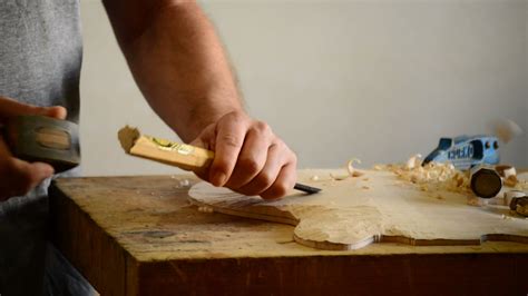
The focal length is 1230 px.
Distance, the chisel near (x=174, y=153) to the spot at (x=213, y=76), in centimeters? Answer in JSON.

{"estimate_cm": 44}

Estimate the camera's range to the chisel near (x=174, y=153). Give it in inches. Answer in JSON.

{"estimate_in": 59}

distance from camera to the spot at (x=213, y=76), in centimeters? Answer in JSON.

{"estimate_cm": 193}

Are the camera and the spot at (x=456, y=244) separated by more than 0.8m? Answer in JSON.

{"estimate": true}

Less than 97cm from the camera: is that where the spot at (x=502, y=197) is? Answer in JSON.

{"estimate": false}

